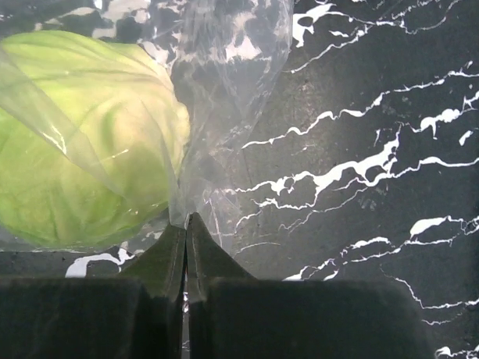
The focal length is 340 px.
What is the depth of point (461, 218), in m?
0.23
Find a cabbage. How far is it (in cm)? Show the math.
Pixel: (108, 86)
Opposite edges: (49, 246), (88, 37)
Size in the image = √((88 − 49)² + (246 − 37)²) = 213 px
Real size ≈ 8.9 cm
Distance from the camera = focal length × real size ÷ size in the image = 340 × 8.9 ÷ 213 = 14.2 cm
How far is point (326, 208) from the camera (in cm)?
22.2
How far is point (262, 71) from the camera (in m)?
0.21
